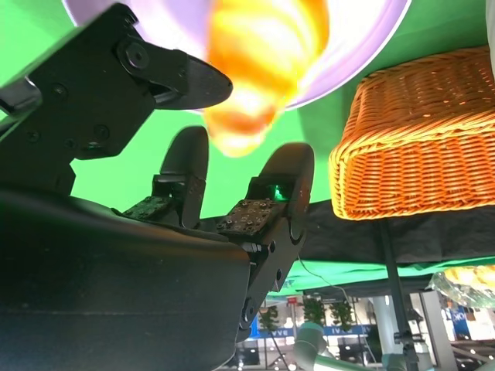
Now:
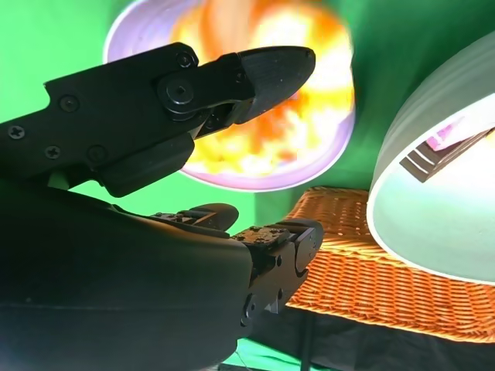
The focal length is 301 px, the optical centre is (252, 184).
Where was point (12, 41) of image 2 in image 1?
out of view
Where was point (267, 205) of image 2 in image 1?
[316, 119]
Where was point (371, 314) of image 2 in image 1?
[468, 197]
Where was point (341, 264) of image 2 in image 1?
[417, 156]
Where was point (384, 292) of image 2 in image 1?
[476, 170]
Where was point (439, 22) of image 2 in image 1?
out of view
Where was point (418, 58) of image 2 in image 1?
out of view
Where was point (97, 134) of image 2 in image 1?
on the gripper
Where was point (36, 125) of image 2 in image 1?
on the gripper
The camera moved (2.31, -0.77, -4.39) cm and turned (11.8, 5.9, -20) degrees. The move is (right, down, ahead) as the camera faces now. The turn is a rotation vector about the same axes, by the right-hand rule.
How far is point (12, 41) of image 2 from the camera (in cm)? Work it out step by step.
Match in image 1: out of view, so can't triangulate
Depth by eye ≈ 24.6 cm
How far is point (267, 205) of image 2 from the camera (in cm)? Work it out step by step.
Match in image 1: (316, 119)
Lens distortion: small
Without the rotation = (316, 119) rotated by (-11.8, -5.9, 20) degrees = (291, 201)
Parallax in x = 291 - 267 = 24 px
Pixels from centre = 291 - 252 = 39 px
Depth = (focal length * move right - pixels from centre * move ahead) / parallax = (301 * 2.31 - 39 * (-4.39)) / 24 = (695.31 - (-171.21)) / 24 = 866.52 / 24 = 36.1 cm
